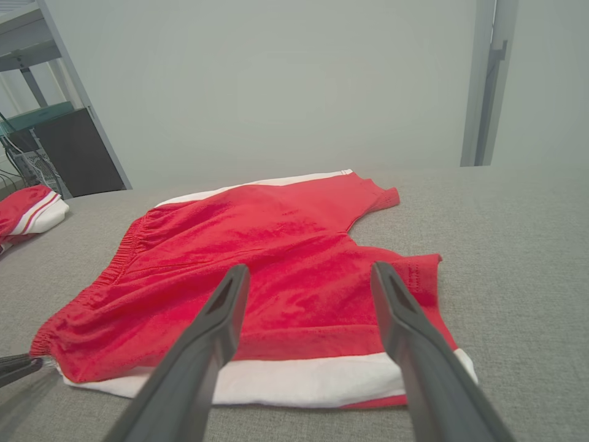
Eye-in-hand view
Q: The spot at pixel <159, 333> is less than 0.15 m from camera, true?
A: No
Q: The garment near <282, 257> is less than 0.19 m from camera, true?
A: No
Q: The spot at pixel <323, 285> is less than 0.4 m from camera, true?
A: Yes
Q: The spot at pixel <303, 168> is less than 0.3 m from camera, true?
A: No
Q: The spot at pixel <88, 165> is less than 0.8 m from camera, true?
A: No
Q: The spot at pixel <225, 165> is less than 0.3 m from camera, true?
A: No
